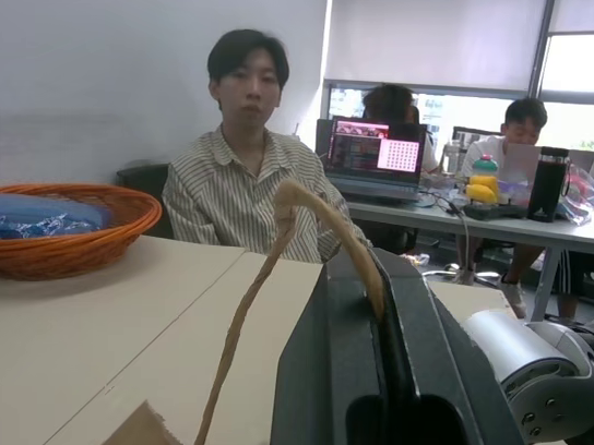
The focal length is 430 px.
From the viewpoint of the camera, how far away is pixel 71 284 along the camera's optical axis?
1.843ft

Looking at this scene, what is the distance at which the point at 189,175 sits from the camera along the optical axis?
0.964m

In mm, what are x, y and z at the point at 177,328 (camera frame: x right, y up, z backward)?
(-136, -122, -494)

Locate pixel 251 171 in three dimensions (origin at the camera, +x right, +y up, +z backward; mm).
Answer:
(-102, 115, -990)

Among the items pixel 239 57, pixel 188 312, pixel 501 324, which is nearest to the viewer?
pixel 501 324

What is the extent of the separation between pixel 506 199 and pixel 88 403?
4.285ft

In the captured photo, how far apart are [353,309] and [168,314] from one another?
0.489m

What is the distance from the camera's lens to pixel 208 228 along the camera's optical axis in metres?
0.965

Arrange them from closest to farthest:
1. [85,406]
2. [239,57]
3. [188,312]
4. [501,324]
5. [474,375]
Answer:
[474,375] < [501,324] < [85,406] < [188,312] < [239,57]

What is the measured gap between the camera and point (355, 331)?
6.5cm

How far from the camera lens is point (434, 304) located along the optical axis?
0.070 meters

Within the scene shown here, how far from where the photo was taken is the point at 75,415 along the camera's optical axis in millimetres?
354

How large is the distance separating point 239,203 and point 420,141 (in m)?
0.697

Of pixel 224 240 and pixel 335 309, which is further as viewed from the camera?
pixel 224 240

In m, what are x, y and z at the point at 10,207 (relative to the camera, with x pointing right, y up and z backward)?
(-0.415, 0.021, -0.639)

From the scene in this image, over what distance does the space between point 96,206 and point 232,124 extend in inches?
12.84

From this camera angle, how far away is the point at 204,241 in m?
0.958

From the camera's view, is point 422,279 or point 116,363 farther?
point 116,363

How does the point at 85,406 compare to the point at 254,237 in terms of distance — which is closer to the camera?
the point at 85,406

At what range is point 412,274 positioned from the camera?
0.252ft

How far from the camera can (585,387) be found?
20.5cm

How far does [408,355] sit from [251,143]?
3.125 ft

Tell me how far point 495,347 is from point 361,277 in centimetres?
18.3
